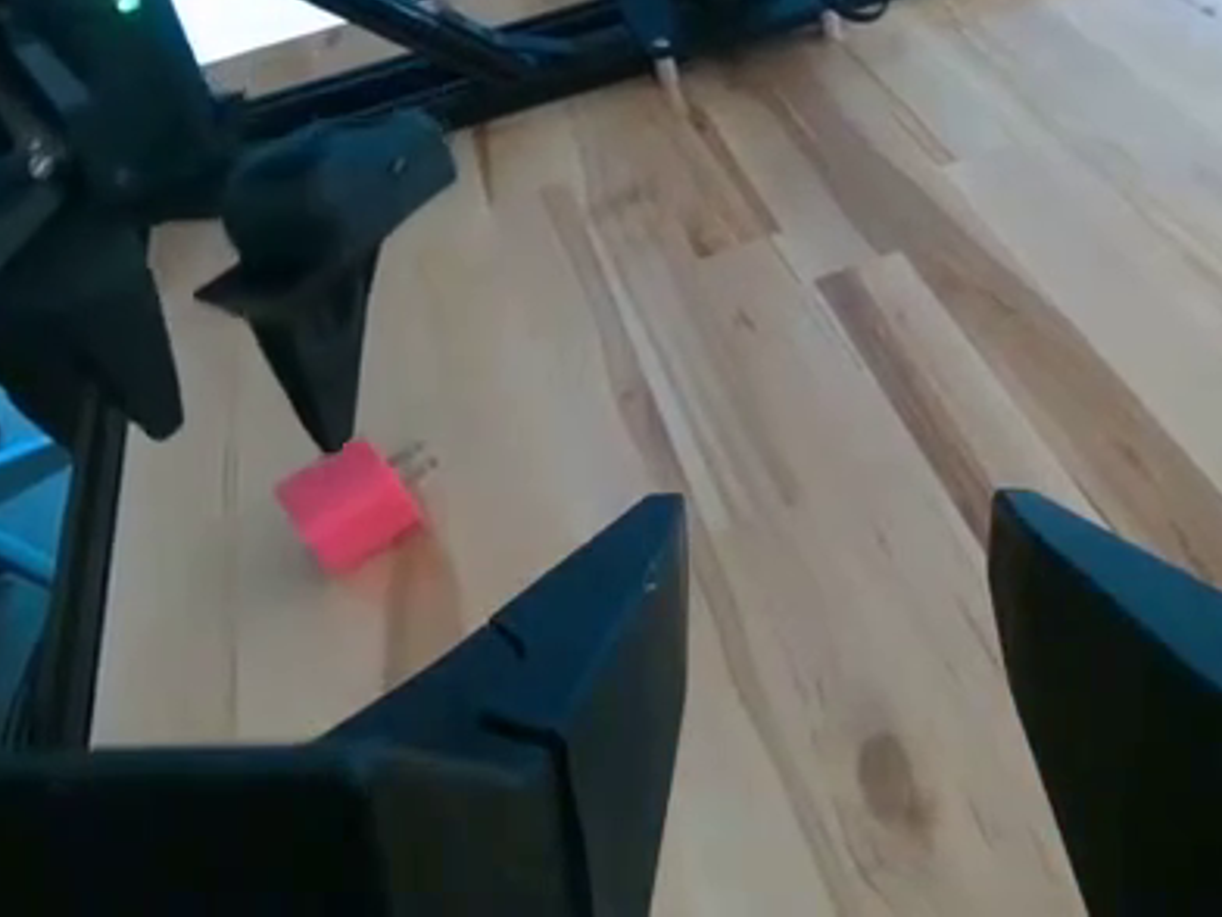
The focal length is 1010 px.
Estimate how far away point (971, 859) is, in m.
0.292
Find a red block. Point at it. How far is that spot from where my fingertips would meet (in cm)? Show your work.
Where the fingertips would meet: at (861, 525), depth ≈ 10.9 cm
Red block: at (350, 506), depth ≈ 37.7 cm
Forward = object depth - fingertip depth = 37.7 - 10.9 = 26.8 cm
Right of the fingertips ≈ -16.5 cm
Down from the fingertips ≈ 3.9 cm
Distance = √(forward² + right² + down²) = √(26.8² + (-16.5)² + 3.9²) = 31.7 cm
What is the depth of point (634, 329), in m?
0.465
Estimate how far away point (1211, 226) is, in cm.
46.6
